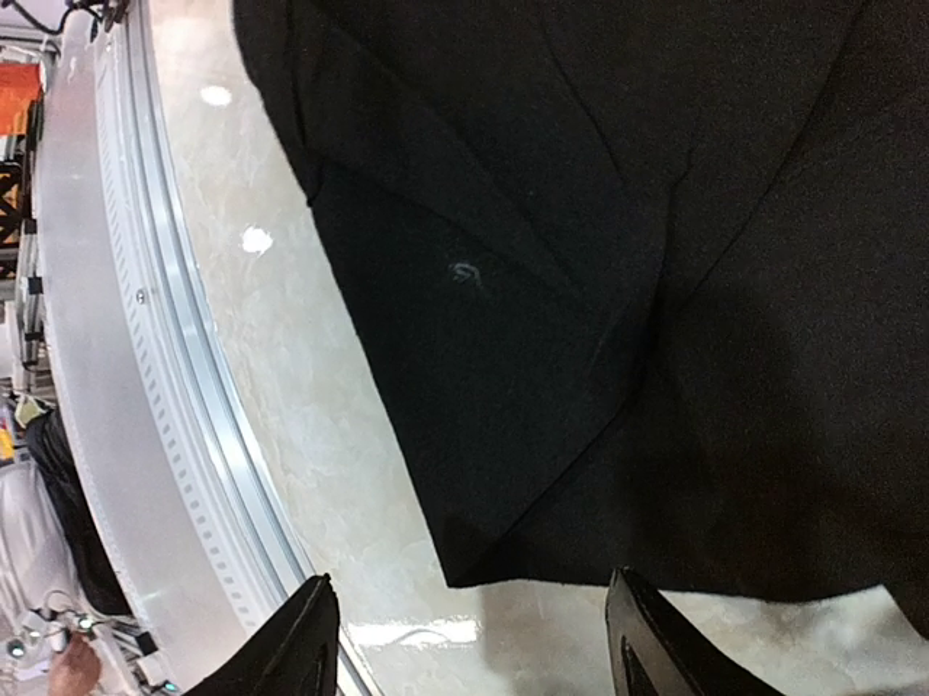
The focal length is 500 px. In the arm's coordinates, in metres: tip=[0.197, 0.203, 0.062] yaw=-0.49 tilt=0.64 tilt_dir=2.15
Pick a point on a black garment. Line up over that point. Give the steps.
Black garment: pixel (581, 218)
Going straight down, the gripper lands at: (568, 507)
Gap right in the picture ≈ 0.003 m
Gap up in the picture ≈ 0.080 m
Picture right, in the arm's axes = (cos(yaw), sin(yaw)) = (cos(-0.49), sin(-0.49)) = (0.882, -0.471)
Picture up, in the arm's axes = (-sin(yaw), cos(yaw)) = (0.471, 0.882)
Move = gap right × picture right + gap up × picture up = 0.003 × (0.882, -0.471) + 0.080 × (0.471, 0.882) = (0.040, 0.069) m
Goal = tip + move = (0.197, 0.203) + (0.040, 0.069) = (0.237, 0.272) m
Length of the move = √(0.040² + 0.069²) = 0.080 m
Lined up before moving (within 0.02 m)? 0.080 ≥ 0.02, so no
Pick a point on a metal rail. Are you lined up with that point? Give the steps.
Metal rail: pixel (186, 328)
Going straight down, the gripper lands at: (568, 507)
Gap right in the picture ≈ -0.230 m
Gap up in the picture ≈ 0.044 m
Picture right, in the arm's axes = (cos(yaw), sin(yaw)) = (cos(-0.49), sin(-0.49)) = (0.882, -0.471)
Picture up, in the arm's axes = (-sin(yaw), cos(yaw)) = (0.471, 0.882)
Move = gap right × picture right + gap up × picture up = -0.230 × (0.882, -0.471) + 0.044 × (0.471, 0.882) = (-0.182, 0.147) m
Goal = tip + move = (0.197, 0.203) + (-0.182, 0.147) = (0.015, 0.350) m
Length of the move = √((-0.182)² + 0.147²) = 0.234 m
Lined up (within 0.02 m)? 0.234 ≥ 0.02, so no
